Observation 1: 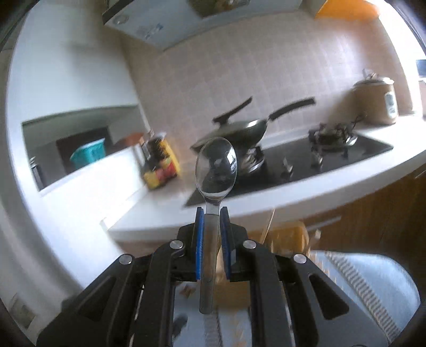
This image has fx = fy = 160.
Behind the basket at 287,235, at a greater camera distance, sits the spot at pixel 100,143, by 0.477 m.
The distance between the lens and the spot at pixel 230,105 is 0.808 m.
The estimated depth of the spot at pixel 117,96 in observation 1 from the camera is 0.707 m.
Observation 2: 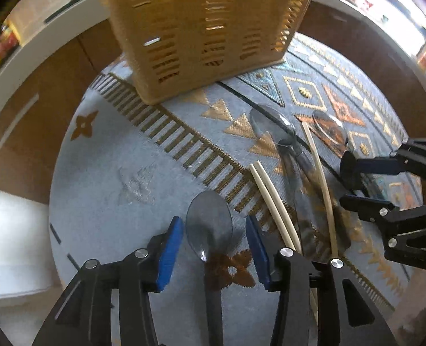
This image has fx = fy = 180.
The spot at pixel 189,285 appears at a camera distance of 0.111 m.
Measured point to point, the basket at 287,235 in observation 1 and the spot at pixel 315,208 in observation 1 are 0.154 m apart.
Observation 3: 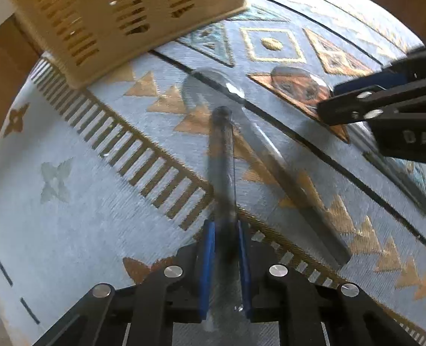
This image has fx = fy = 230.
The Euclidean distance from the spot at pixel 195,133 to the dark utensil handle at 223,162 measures 0.026 m.
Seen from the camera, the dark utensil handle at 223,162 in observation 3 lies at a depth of 0.138 m.
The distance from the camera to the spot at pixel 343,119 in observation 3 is 0.115 m.
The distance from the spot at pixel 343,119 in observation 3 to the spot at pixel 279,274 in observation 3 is 0.094 m.
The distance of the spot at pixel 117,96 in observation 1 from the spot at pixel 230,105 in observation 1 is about 0.624 m.
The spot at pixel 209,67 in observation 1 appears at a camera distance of 0.751 m.
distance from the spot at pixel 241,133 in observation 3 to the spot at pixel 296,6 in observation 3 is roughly 0.169 m
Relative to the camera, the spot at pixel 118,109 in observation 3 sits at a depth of 0.154 m.
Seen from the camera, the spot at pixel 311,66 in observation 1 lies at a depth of 0.624 m.
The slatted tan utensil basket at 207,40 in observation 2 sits 0.110 m from the camera.
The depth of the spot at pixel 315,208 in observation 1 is 0.302 m.
